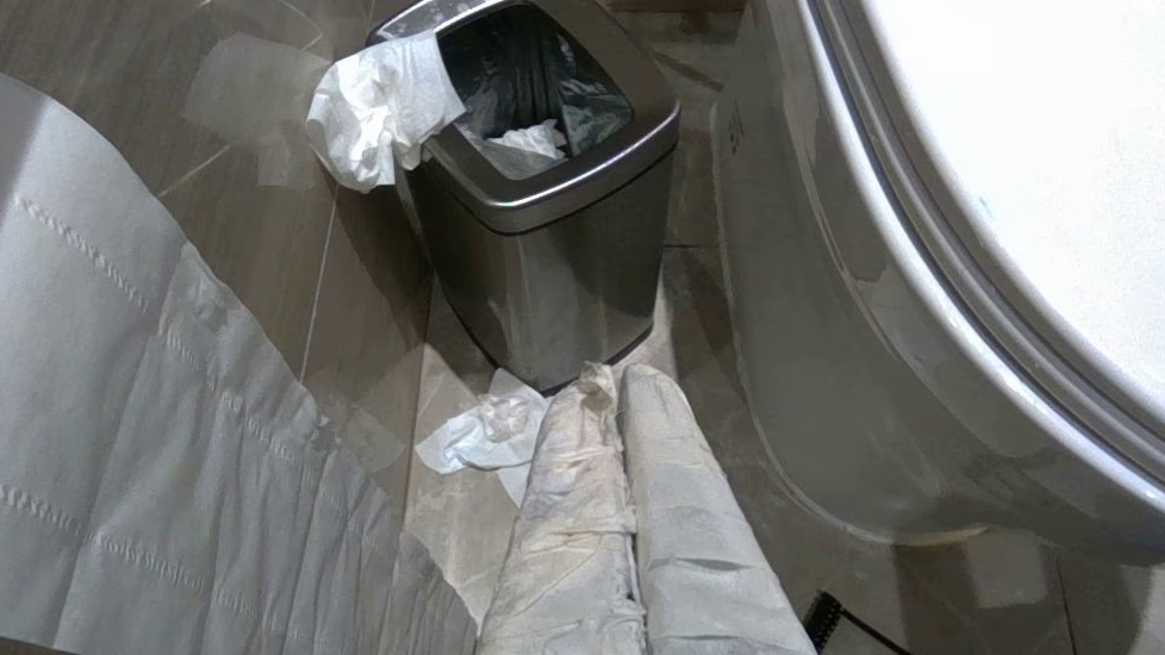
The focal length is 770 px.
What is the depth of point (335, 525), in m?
0.300
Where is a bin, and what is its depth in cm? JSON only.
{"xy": [542, 224], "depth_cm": 52.9}
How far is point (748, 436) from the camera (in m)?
0.736
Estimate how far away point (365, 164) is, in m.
0.525
